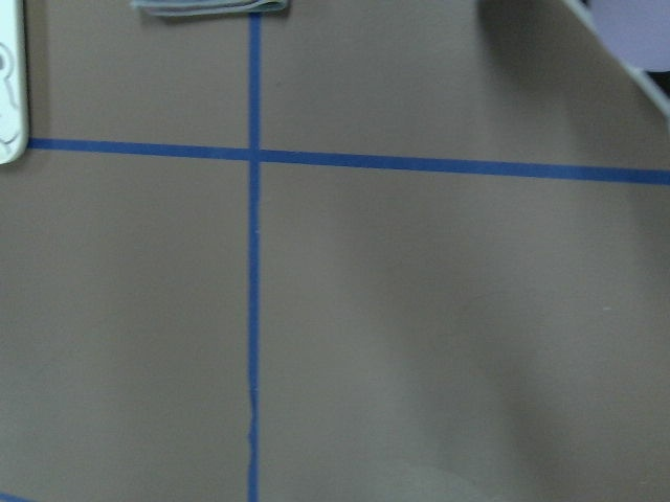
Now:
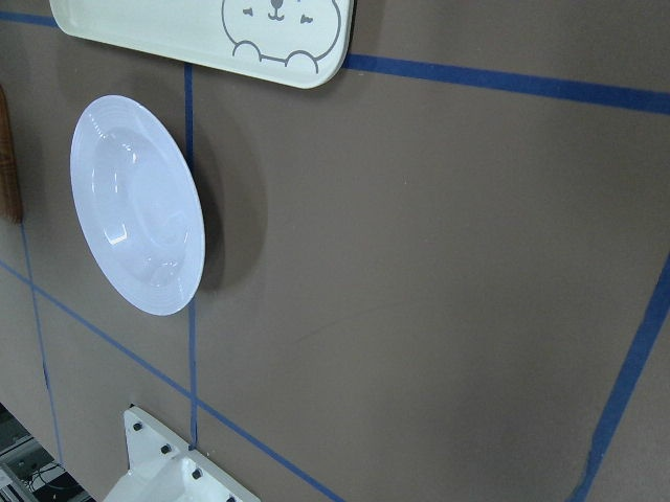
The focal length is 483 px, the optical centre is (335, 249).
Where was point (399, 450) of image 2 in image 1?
[123, 454]
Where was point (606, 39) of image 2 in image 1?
[183, 119]
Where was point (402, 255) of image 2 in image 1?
[94, 283]
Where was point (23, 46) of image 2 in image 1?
out of view
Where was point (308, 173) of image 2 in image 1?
[12, 232]
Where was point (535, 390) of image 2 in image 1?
[201, 361]
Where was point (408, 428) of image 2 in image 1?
[126, 430]
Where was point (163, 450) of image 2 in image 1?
out of view
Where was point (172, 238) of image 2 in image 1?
out of view
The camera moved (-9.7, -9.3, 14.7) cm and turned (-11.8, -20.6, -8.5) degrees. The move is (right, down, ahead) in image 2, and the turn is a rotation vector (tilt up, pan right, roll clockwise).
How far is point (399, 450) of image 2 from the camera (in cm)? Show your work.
Same point in image 1: (123, 454)
Lens distortion: small
Without the rotation = (123, 454) rotated by (11.8, 20.6, 8.5) degrees = (298, 315)
Shift in y = 315 - 450 = -135 px
Pixels from centre = 315 - 249 = 66 px
Depth = (focal length * move down - pixels from centre * move ahead) / shift = (483 * (-9.3) - 66 * 14.7) / (-135) = (-4491.9 - 970.2) / (-135) = -5462.1 / (-135) = 40.5 cm
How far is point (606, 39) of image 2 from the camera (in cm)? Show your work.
Same point in image 1: (183, 119)
Lens distortion: small
Without the rotation = (183, 119) rotated by (11.8, 20.6, 8.5) degrees = (386, 2)
Shift in x = 386 - 606 = -220 px
Pixels from centre = 386 - 335 = 51 px
Depth = (focal length * move right - pixels from centre * move ahead) / shift = (483 * (-9.7) - 51 * 14.7) / (-220) = (-4685.1 - 749.7) / (-220) = -5434.8 / (-220) = 24.7 cm
